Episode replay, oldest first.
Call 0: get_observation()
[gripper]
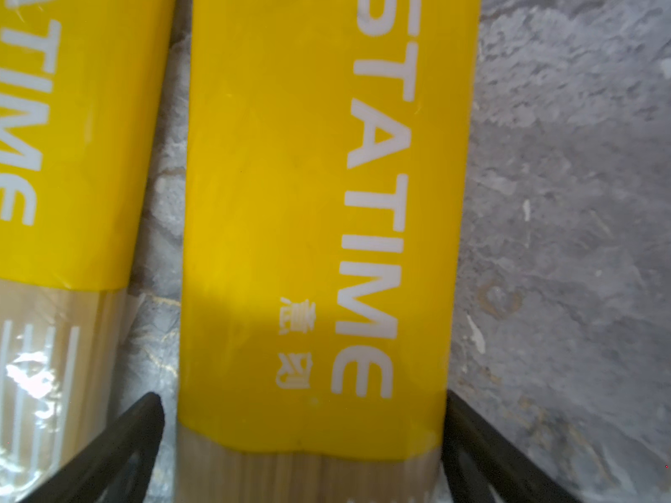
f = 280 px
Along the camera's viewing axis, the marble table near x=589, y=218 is 10 cm out.
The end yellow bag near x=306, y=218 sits 7 cm from the camera.
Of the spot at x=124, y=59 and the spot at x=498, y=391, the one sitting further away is the spot at x=498, y=391.
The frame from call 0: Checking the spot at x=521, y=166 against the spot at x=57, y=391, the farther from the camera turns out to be the spot at x=521, y=166.
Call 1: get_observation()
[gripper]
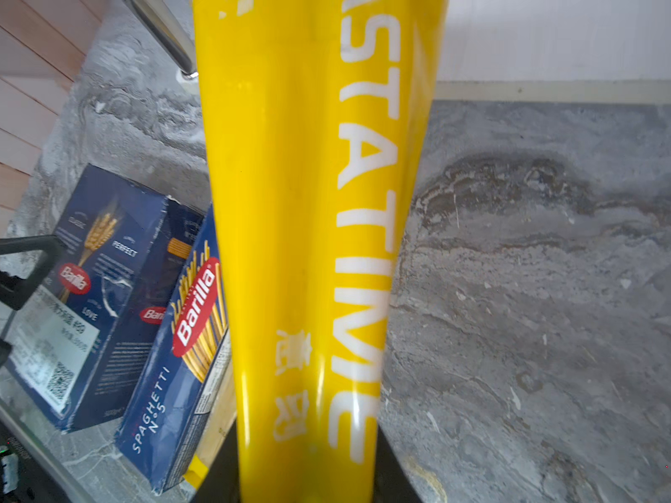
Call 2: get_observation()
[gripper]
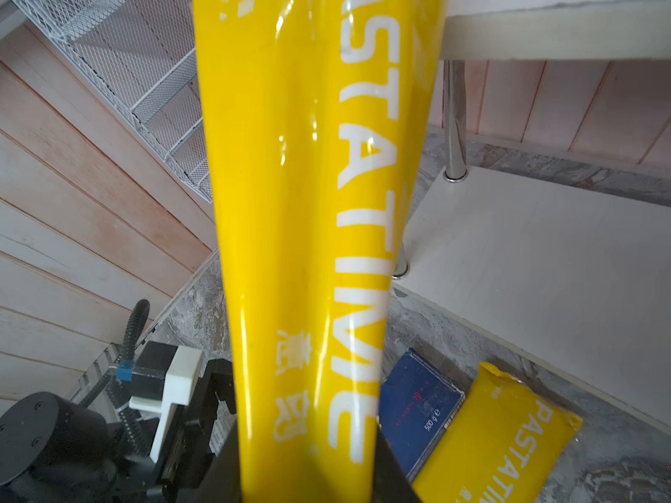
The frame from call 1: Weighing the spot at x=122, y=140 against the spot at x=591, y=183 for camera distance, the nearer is the spot at x=591, y=183.
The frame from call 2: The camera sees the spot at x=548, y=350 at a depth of 30 cm.
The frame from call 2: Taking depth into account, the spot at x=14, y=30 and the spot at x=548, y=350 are 67 cm apart.
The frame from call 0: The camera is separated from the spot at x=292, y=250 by 7 cm.
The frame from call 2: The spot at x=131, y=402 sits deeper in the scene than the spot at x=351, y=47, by 14 cm.
